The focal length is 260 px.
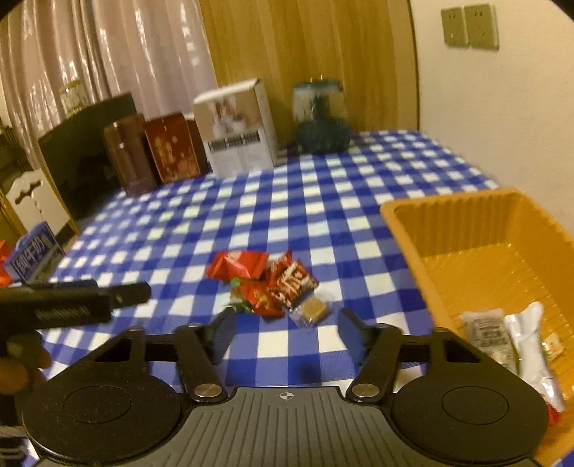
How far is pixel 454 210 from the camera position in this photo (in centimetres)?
25.5

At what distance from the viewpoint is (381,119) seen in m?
0.62

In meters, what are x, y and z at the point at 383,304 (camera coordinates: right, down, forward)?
(0.096, 0.054, 0.247)

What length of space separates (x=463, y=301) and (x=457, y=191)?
9.49 inches

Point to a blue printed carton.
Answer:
[34, 252]

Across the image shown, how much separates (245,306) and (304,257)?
0.323 feet

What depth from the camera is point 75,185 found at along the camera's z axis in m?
0.76

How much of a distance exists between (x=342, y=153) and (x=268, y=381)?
0.50 m

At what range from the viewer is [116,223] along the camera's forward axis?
50.4 centimetres

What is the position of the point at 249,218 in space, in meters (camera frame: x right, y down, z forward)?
(-0.056, -0.047, 0.417)

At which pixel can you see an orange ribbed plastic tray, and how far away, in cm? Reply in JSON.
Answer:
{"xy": [476, 230], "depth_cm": 26.3}

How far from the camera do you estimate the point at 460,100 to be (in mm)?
410

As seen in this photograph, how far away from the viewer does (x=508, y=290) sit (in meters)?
0.21

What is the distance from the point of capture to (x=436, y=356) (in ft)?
0.22

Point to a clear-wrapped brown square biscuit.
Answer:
[313,310]

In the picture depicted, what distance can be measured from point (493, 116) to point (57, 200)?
187.0cm

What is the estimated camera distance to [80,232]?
0.87m

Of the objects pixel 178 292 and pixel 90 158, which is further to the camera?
pixel 90 158

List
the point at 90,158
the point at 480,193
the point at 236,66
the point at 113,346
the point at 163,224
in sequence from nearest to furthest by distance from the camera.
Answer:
the point at 113,346 → the point at 480,193 → the point at 163,224 → the point at 236,66 → the point at 90,158

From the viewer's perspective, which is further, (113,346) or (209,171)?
(209,171)
